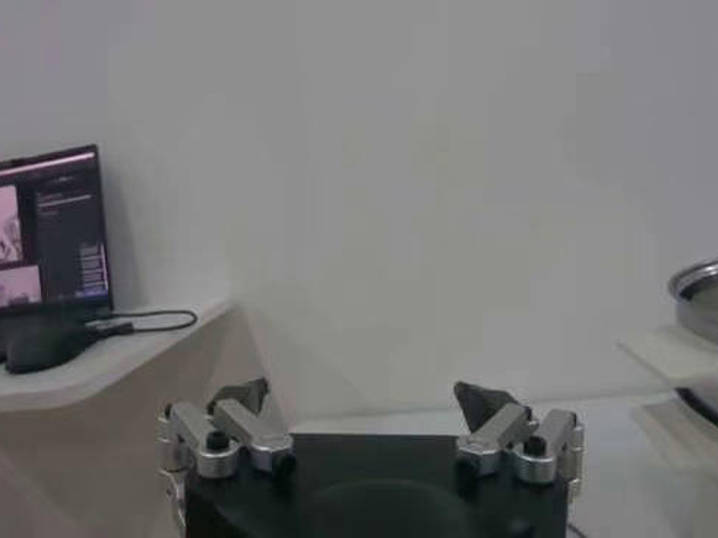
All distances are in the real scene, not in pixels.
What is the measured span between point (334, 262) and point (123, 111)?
396mm

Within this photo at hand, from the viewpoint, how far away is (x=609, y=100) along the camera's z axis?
0.608m

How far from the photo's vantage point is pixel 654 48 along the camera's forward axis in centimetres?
59.1

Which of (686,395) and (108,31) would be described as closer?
(686,395)

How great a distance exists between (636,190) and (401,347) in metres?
0.368

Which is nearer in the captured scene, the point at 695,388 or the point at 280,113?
the point at 695,388

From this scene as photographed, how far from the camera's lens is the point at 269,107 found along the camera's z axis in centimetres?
68.0

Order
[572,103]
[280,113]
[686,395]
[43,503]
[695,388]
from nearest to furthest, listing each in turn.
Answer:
1. [695,388]
2. [686,395]
3. [572,103]
4. [280,113]
5. [43,503]

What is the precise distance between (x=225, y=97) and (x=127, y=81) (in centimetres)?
16.0

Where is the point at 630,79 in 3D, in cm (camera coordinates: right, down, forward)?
(33.5, -23.4, 60.0)

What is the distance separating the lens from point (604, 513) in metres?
0.440

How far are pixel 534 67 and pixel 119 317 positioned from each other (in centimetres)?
64.0

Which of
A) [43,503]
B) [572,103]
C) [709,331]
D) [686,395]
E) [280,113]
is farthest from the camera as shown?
[43,503]

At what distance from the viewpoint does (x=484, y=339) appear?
674mm

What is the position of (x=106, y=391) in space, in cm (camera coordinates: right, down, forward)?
(-42.6, 20.5, 79.1)

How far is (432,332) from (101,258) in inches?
19.75

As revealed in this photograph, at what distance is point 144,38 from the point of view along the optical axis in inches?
27.43

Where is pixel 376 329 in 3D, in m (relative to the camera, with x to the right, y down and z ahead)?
(0.024, 0.088, 0.698)

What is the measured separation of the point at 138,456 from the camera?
0.803 meters

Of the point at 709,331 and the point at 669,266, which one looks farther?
the point at 669,266

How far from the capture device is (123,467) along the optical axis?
2.664 ft

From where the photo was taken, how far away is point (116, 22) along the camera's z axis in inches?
27.60

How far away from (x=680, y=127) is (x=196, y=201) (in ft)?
2.148
